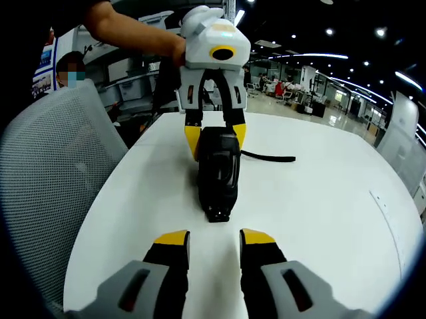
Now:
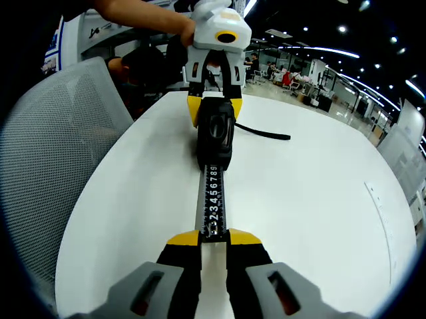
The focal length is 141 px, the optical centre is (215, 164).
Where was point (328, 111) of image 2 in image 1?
[322, 116]
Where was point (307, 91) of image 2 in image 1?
[300, 99]
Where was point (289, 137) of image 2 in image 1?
[294, 158]
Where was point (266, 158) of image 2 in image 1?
[273, 184]
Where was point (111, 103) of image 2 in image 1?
[103, 129]
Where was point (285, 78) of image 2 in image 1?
[277, 89]
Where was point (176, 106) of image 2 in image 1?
[172, 130]
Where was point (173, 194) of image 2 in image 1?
hidden
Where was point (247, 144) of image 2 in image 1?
[253, 171]
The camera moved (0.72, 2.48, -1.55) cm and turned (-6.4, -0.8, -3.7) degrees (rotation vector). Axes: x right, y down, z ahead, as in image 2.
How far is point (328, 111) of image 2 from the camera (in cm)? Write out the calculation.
Match in image 1: (322, 116)
Lens distortion: too large to triangulate
Estimated depth: about 330.7 cm
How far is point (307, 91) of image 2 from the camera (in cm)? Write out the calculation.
Match in image 1: (300, 99)
Lens distortion: too large to triangulate
Estimated depth: about 346.6 cm
